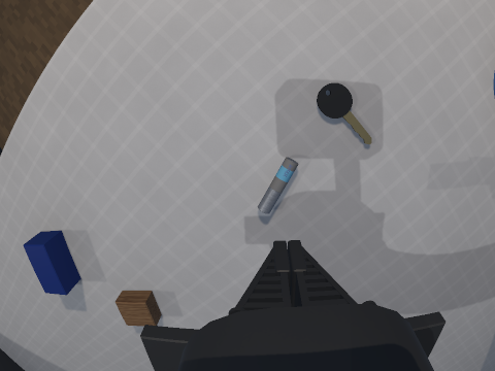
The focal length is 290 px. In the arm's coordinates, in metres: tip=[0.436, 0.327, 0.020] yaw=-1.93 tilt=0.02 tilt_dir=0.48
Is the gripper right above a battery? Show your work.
Battery: pixel (277, 186)
Going straight down, the gripper lands at: (279, 195)
Offset right in the picture ≈ -0.001 m
Offset up in the picture ≈ 0.008 m
Picture right, in the arm's axes = (cos(yaw), sin(yaw)) = (cos(-1.93), sin(-1.93)) = (-0.352, -0.936)
Picture up, in the arm's axes = (-sin(yaw), cos(yaw)) = (0.936, -0.352)
Move = offset right × picture right + offset up × picture up = -0.001 × (-0.352, -0.936) + 0.008 × (0.936, -0.352) = (0.008, -0.002) m
New position = tip + move = (0.436, 0.327) + (0.008, -0.002) = (0.444, 0.325) m
Length of the move = √(0.008² + (-0.002)²) = 0.008 m
Lined up (within 0.02 m)? 0.008 < 0.02, so yes
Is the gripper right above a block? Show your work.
Block: pixel (138, 307)
Going straight down, the gripper lands at: (279, 195)
Offset right in the picture ≈ -0.127 m
Offset up in the picture ≈ -0.105 m
Picture right, in the arm's axes = (cos(yaw), sin(yaw)) = (cos(-1.93), sin(-1.93)) = (-0.352, -0.936)
Picture up, in the arm's axes = (-sin(yaw), cos(yaw)) = (0.936, -0.352)
Move = offset right × picture right + offset up × picture up = -0.127 × (-0.352, -0.936) + (-0.105) × (0.936, -0.352) = (-0.054, 0.156) m
New position = tip + move = (0.436, 0.327) + (-0.054, 0.156) = (0.382, 0.483) m
Length of the move = √((-0.054)² + 0.156²) = 0.165 m
Lined up (within 0.02 m)? 0.165 ≥ 0.02, so no
